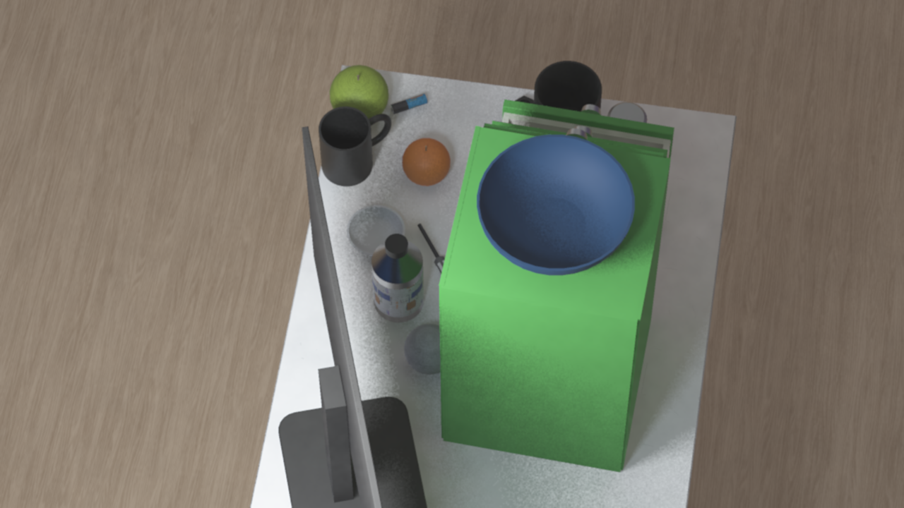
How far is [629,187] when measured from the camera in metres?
3.347

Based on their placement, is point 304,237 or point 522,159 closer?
point 522,159

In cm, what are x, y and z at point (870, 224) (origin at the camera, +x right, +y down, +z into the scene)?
(67.6, -4.7, 463.5)

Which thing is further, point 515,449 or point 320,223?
point 515,449

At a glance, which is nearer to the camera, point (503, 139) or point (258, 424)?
point (503, 139)

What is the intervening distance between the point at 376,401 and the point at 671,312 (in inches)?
16.23

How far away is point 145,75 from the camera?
15.682 ft

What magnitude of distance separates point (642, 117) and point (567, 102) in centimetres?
18.1

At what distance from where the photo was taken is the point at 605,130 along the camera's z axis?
144.42 inches

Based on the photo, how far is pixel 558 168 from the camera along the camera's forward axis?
340.5cm

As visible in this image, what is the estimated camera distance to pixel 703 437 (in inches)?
175.16

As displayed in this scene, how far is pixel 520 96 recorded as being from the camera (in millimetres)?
3966

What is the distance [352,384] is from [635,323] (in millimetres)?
345

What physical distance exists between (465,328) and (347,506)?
1.177 ft

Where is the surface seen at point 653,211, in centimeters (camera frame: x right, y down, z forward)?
(23.9, -5.1, 339.7)

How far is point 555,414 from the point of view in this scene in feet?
11.735

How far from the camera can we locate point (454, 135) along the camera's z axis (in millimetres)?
3936
